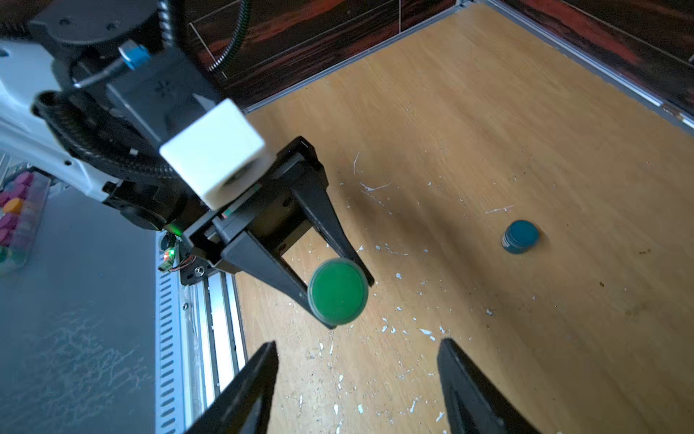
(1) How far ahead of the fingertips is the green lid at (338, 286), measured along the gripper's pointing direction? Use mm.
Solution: 38
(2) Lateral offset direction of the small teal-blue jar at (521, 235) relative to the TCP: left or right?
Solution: right
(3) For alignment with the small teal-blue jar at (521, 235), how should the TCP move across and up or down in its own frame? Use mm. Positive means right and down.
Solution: 210, 69
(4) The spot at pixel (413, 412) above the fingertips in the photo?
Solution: no
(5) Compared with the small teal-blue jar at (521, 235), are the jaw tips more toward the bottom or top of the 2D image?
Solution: bottom
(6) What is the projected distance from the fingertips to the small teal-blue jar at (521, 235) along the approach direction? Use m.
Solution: 0.199
